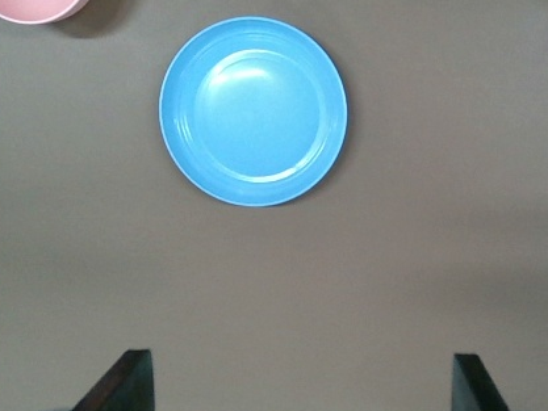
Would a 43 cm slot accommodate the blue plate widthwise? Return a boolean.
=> True
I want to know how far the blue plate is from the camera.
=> Around 55.0 cm
